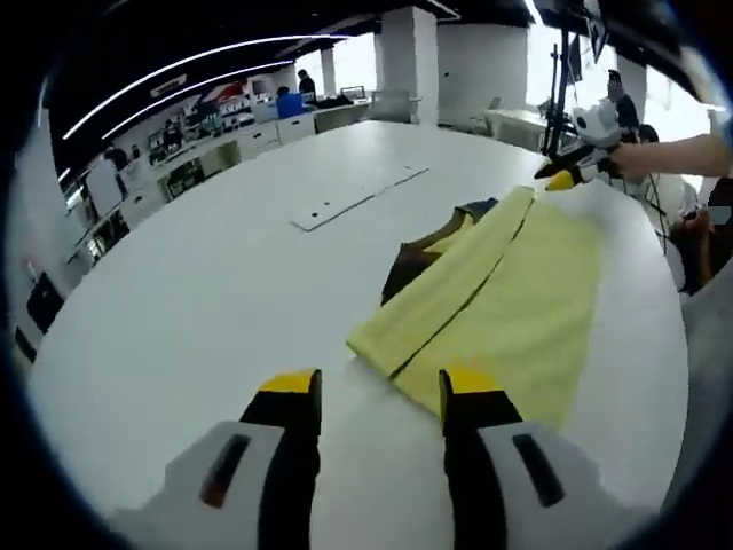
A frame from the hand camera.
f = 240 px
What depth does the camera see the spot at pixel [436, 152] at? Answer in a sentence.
The distance between the lens and the spot at pixel [436, 152] is 546 mm.
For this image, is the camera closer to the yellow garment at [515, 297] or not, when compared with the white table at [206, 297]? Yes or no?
yes
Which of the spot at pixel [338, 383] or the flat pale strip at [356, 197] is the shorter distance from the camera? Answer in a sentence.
From the camera's viewpoint, the closer of the spot at pixel [338, 383] and the flat pale strip at [356, 197] is the spot at pixel [338, 383].
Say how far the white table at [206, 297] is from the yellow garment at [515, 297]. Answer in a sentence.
The distance from the white table at [206, 297] to the yellow garment at [515, 297] is 342 mm.
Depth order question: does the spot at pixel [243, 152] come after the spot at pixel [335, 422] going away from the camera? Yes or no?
yes
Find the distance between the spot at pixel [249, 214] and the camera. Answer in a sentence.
Measured from the camera, the spot at pixel [249, 214] is 377 mm away.
